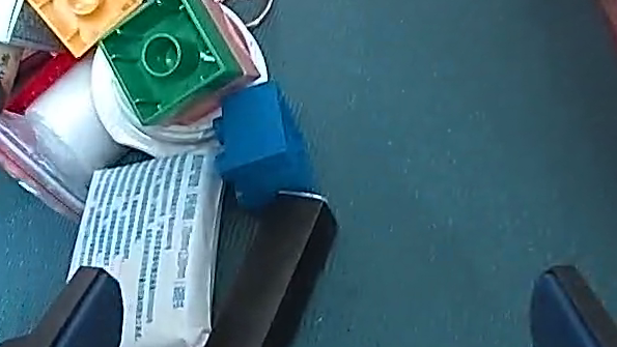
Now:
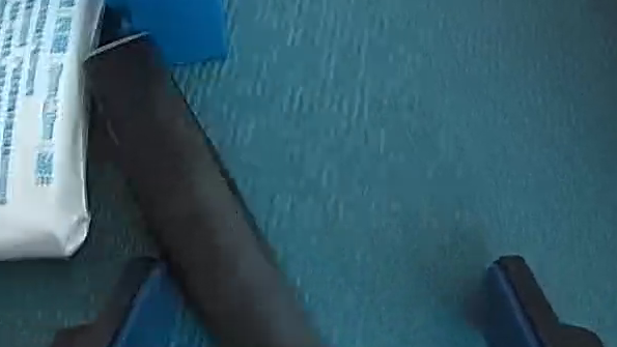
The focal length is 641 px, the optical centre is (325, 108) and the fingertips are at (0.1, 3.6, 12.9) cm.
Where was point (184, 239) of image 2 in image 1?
[285, 337]
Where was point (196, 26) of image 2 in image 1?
[283, 186]
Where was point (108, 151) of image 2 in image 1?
[229, 286]
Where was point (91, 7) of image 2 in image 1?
[213, 185]
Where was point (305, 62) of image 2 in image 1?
[374, 204]
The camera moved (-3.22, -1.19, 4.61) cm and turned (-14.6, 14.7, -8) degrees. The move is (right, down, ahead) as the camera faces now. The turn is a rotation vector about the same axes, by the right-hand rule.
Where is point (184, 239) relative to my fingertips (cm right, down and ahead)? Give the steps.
Match in image 1: (285, 337)
Lens distortion: too large to triangulate
Depth by eye ≈ 11.8 cm
Right of the camera = (x - centre x) × depth / focal length = (184 - 325) × 11.8 / 641 = -2.6 cm
Down from the camera = (y - centre y) × depth / focal length = (239 - 108) × 11.8 / 641 = 2.4 cm
From the fingertips = (right, down, depth) - fingertips = (-2.6, 2.4, 11.8) - (0.1, 3.6, 12.9) = (-2.7, -1.2, -1.1) cm
Between the fingers? maybe
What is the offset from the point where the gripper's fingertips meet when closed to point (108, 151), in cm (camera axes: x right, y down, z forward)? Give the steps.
Match in image 1: (229, 286)
Lens distortion: too large to triangulate
Depth by eye ≈ 14.0 cm
Right of the camera ≈ -5.0 cm
Down from the camera ≈ 1.0 cm
From the fingertips = (right, down, depth) - fingertips = (-5.0, 1.0, 14.0) - (0.1, 3.6, 12.9) = (-5.1, -2.6, 1.1) cm
Between the fingers? no
